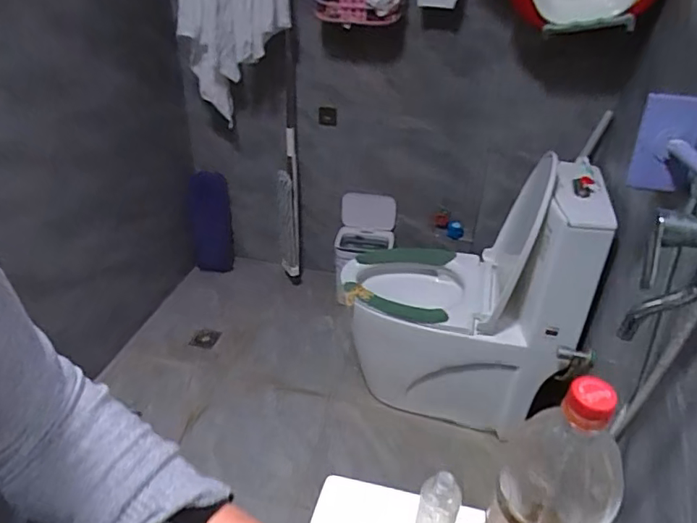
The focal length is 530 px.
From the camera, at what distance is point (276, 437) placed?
5.359 feet

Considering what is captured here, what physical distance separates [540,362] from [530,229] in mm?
434

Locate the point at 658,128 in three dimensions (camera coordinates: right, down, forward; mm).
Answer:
(526, -225, 888)

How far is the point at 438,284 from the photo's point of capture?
174.0 cm

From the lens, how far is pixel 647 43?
1395 mm

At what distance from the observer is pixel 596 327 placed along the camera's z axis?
1.316 meters

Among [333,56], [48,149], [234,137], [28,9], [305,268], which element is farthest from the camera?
[305,268]

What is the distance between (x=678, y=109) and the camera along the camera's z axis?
0.846 meters

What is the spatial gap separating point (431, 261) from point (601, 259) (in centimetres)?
58.5

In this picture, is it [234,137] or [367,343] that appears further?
[234,137]

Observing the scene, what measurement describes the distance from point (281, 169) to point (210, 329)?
0.666 metres

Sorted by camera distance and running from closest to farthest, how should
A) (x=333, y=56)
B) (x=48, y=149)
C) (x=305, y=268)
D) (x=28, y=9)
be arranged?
(x=28, y=9)
(x=48, y=149)
(x=333, y=56)
(x=305, y=268)

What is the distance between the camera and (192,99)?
183.2 cm

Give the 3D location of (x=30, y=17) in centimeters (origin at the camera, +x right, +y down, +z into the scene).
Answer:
(-75.2, -57.6, 126.0)

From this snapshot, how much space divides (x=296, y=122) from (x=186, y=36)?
432 millimetres

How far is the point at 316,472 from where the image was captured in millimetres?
1583

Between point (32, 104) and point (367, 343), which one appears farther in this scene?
point (367, 343)

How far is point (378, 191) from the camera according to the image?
2.037 meters

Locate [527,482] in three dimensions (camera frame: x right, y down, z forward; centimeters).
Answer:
(13.1, 16.2, 38.5)

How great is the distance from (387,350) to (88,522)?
52.42 inches

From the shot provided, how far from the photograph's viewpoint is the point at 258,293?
216.9 centimetres

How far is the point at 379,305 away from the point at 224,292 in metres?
0.898

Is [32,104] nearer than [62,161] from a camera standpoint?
Yes
